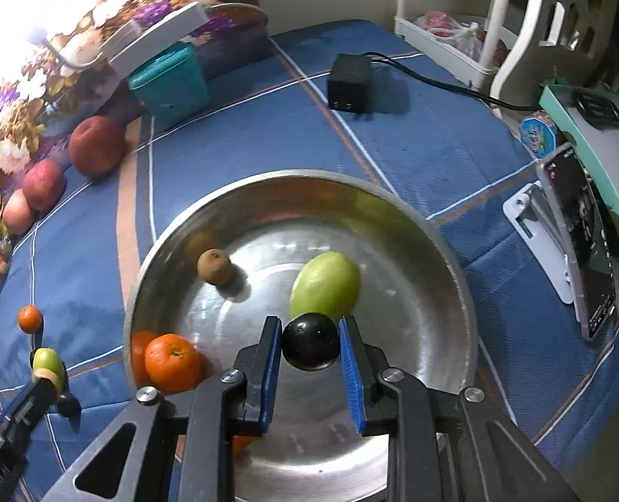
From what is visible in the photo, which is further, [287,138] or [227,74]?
[227,74]

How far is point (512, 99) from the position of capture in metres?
0.24

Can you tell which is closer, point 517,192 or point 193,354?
point 193,354

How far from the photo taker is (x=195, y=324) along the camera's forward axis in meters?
0.19

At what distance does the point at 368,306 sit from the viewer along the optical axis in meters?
0.18

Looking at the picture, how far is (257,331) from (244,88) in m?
0.28

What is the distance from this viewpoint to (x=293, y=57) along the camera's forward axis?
0.31 m

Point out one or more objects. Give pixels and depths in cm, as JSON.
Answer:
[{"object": "green fruit", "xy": [326, 289], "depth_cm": 15.5}, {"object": "black adapter", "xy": [349, 83], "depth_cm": 22.2}, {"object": "black fruit", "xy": [311, 341], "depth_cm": 11.2}, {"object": "stand", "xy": [523, 212], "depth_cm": 19.3}, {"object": "brown fruit", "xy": [215, 266], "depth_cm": 18.3}, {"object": "bowl", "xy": [456, 273], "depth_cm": 15.3}]

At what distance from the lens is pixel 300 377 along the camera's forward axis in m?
0.17

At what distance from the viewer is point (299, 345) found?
113 mm

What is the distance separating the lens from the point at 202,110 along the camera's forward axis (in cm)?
28.2

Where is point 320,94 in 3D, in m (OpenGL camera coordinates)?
(0.012, 0.176, -0.271)

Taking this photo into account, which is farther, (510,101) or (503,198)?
(510,101)

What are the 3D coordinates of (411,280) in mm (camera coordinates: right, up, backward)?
(71, -20, -180)

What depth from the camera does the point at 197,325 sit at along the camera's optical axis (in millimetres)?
189

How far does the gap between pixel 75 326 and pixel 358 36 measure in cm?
53.7

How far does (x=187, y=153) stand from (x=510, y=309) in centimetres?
33.1

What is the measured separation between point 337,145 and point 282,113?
0.08 meters
